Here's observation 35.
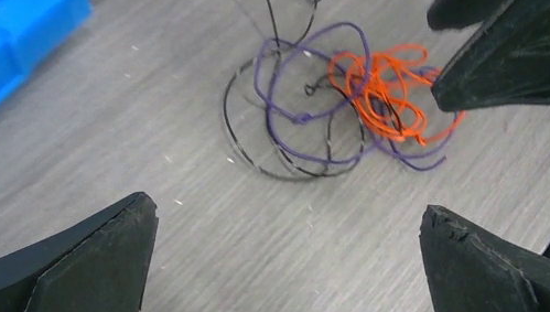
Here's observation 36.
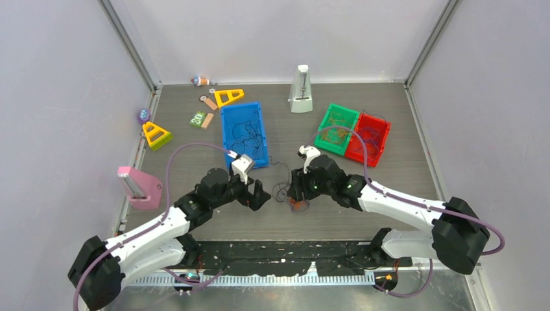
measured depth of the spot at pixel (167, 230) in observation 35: 24 cm
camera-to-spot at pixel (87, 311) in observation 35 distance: 10 cm
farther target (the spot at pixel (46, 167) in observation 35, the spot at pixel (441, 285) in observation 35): The spot at pixel (46, 167) in observation 35
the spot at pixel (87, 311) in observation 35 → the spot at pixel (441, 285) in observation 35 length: 9 cm
